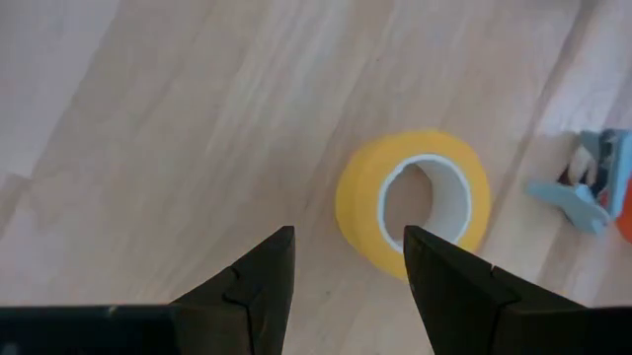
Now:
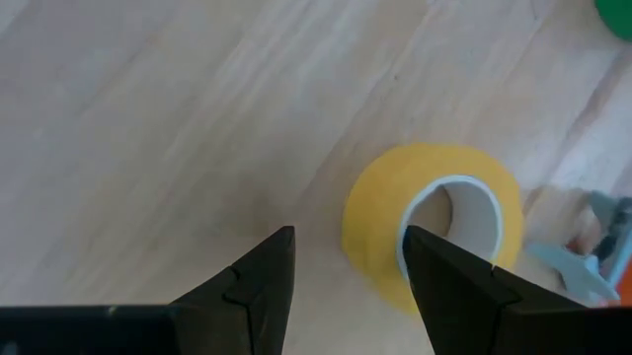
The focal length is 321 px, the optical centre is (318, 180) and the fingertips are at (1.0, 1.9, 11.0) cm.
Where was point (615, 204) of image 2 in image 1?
[598, 137]
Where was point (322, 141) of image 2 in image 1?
[320, 132]
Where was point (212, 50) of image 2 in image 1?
[226, 67]
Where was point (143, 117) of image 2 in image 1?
[180, 130]
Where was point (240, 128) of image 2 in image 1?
[253, 132]
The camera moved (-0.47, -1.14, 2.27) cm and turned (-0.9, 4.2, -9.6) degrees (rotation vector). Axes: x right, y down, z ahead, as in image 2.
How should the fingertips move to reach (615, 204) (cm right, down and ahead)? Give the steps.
Same point in image 1: (598, 137)
Lens distortion: small
Without the rotation = (598, 137) rotated by (0.9, -4.2, 9.6) degrees = (563, 177)
Disparity in x = 563 - 615 = -52 px
Pixels from centre = 563 - 318 = 245 px
Depth = (focal length * move right - pixels from centre * move ahead) / disparity = (321 * (-0.47) - 245 * 2.27) / (-52) = (-150.87 - 556.15) / (-52) = -707.02 / (-52) = 13.6 cm
Right of the camera ≈ 12.8 cm
Down from the camera ≈ 1.0 cm
From the fingertips = (right, down, depth) - fingertips = (12.8, 1.0, 13.6) - (1.0, 1.9, 11.0) = (11.8, -0.9, 2.6) cm
If I closed now, would that point be between the fingertips? no
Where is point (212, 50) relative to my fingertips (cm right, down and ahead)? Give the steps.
Same point in image 1: (226, 67)
Lens distortion: small
Without the rotation = (226, 67) rotated by (0.9, -4.2, 9.6) degrees = (221, 43)
Disparity in x = 221 - 212 = 9 px, too small to triangulate
Depth by eye ≈ 9.7 cm
Right of the camera = (x - centre x) * depth / focal length = (212 - 318) * 9.7 / 321 = -3.2 cm
Down from the camera = (y - centre y) * depth / focal length = (50 - 180) * 9.7 / 321 = -3.9 cm
From the fingertips = (right, down, depth) - fingertips = (-3.2, -3.9, 9.7) - (1.0, 1.9, 11.0) = (-4.2, -5.8, -1.3) cm
If I closed now, would that point be between the fingertips? no
